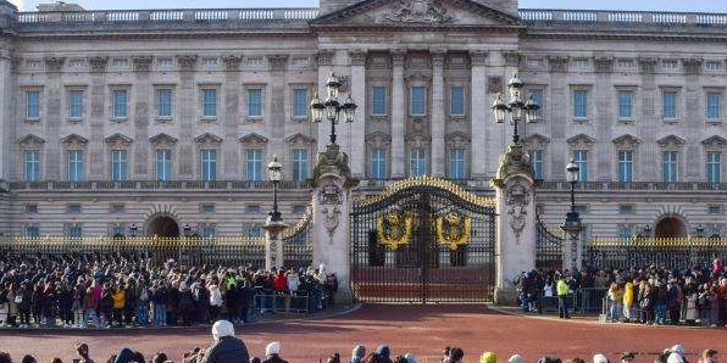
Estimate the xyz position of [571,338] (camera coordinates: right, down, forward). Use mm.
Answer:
(5268, 3970, 22459)

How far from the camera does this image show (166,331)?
24.9 meters

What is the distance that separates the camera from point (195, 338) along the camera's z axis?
76.4 ft

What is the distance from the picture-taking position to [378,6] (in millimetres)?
57460

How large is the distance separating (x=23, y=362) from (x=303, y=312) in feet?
60.3

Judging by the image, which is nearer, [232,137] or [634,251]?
[634,251]

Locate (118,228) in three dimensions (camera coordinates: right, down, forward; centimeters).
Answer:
(-1605, 311, 6016)

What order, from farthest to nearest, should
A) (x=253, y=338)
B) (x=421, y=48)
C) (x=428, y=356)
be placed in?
(x=421, y=48)
(x=253, y=338)
(x=428, y=356)

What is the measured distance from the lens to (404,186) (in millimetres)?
31263

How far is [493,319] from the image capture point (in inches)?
1040

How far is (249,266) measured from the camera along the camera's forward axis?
3398cm

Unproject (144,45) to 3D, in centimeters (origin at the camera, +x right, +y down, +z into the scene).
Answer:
(-1444, -897, 6085)

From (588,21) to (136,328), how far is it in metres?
42.0

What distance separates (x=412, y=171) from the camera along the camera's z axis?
5822 cm

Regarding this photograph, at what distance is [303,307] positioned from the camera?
28496 mm

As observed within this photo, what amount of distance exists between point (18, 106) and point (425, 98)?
89.3 feet

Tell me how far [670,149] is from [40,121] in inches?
1652

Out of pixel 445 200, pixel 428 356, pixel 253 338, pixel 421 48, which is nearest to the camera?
pixel 428 356

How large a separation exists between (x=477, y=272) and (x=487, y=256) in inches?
59.3

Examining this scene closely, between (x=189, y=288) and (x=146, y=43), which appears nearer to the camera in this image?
(x=189, y=288)

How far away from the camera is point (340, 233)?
30.8 meters

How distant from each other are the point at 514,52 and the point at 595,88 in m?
6.33

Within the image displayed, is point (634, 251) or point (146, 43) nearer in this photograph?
point (634, 251)
